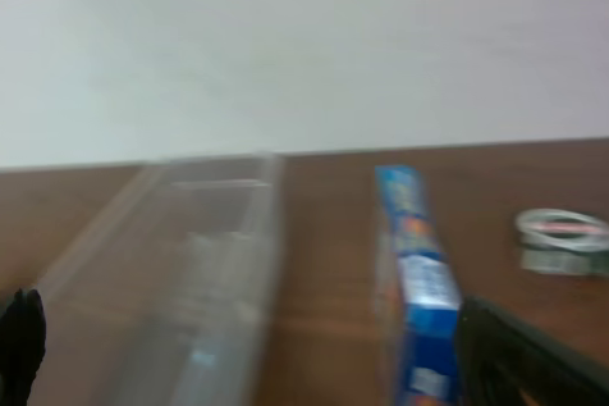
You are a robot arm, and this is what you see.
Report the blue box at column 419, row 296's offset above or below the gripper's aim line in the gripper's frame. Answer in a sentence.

In the gripper's frame, the vertical correction needed to align with the blue box at column 419, row 296 is 7.1 centimeters down.

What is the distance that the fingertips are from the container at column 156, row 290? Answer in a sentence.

The container at column 156, row 290 is 33.1 centimeters away.

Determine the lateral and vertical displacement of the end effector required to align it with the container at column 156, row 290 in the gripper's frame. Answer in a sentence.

Shift 9.1 centimeters to the left and 19.9 centimeters down.

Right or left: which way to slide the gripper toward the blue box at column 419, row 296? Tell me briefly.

Confirmed: right.

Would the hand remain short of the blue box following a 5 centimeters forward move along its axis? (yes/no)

Yes.

